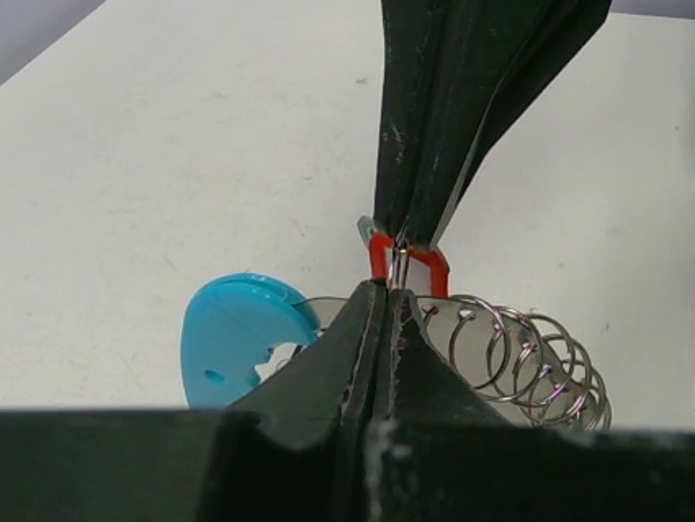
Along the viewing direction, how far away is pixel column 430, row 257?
Looks like 154 mm.

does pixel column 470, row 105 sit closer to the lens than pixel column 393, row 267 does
Yes.

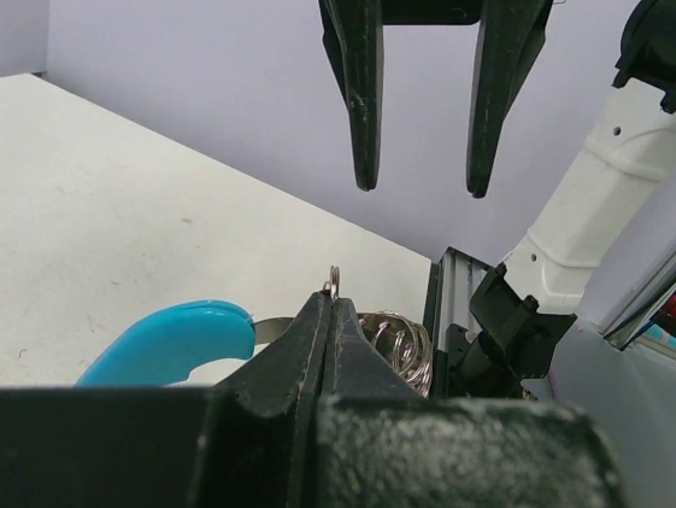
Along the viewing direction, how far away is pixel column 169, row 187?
Looks like 628 mm.

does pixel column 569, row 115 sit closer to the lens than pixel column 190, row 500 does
No.

